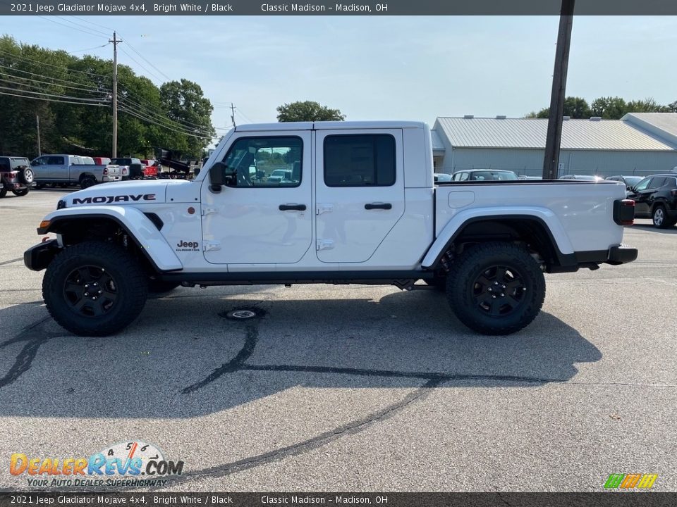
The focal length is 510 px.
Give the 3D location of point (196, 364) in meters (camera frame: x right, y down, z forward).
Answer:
(-1.23, 0.96, 4.36)

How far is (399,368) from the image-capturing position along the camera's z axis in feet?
14.0

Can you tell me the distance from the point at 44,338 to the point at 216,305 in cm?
192

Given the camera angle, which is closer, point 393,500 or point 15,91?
point 393,500

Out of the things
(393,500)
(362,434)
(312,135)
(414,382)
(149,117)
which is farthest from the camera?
(149,117)

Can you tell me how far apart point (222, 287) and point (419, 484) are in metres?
5.06

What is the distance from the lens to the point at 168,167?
6.20m

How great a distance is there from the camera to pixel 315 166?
16.3ft

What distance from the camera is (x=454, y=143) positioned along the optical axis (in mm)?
40969

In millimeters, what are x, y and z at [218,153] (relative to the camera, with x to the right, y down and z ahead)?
(-1179, -985, 4961)

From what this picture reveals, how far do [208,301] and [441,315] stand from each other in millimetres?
2933

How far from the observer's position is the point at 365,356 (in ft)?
15.0

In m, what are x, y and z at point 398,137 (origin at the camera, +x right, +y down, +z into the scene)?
(0.60, -1.15, 5.01)

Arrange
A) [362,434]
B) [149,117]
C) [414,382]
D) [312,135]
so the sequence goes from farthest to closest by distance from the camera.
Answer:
[149,117]
[312,135]
[414,382]
[362,434]

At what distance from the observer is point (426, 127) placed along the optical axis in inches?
201

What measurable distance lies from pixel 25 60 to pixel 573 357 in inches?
2647

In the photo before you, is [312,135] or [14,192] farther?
[14,192]

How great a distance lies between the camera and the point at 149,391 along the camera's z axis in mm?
3820

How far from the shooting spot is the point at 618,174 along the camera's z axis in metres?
40.6

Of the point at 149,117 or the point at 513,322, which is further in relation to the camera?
the point at 149,117

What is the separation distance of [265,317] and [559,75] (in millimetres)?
11304

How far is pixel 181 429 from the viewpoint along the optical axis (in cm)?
328

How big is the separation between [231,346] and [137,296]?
1.07m
